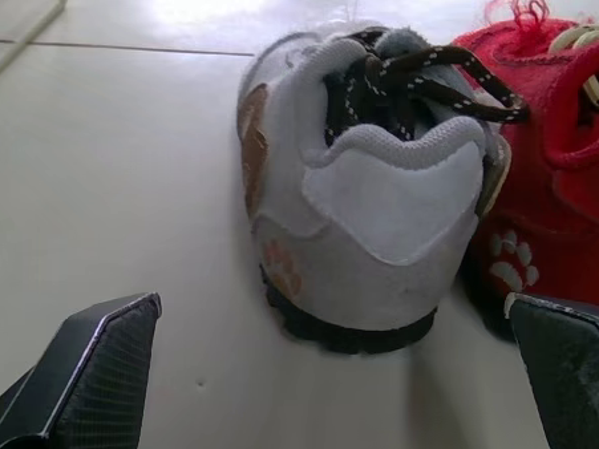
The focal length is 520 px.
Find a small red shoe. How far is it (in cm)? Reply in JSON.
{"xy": [594, 221], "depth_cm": 11.9}
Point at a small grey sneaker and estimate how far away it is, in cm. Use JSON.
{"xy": [376, 158], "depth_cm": 11.0}
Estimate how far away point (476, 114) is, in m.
0.11
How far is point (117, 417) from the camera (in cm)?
7.6
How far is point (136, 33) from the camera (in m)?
0.28
